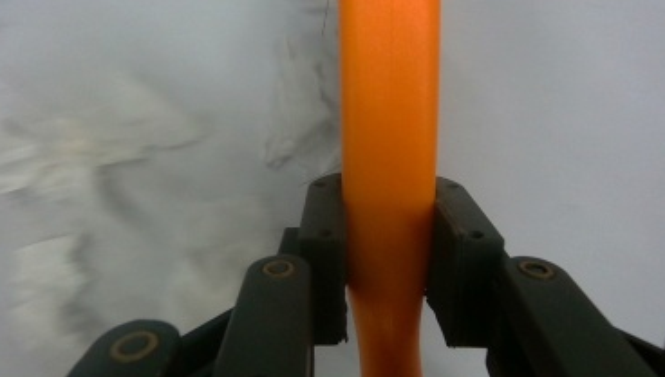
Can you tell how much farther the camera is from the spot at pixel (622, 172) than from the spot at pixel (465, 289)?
7.5 cm

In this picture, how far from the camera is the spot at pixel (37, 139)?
16.4 cm

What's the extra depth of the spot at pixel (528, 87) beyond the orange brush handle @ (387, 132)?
6.6 cm

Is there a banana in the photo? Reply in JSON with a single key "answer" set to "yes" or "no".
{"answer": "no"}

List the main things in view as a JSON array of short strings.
["long orange object", "dark gripper", "crumpled white scraps", "pale surface"]

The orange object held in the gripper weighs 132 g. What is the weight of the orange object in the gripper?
132 g

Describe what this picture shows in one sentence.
A dark gripper holds a long, smooth orange object upright in the frame, above a pale surface with crumpled white scraps on the left.

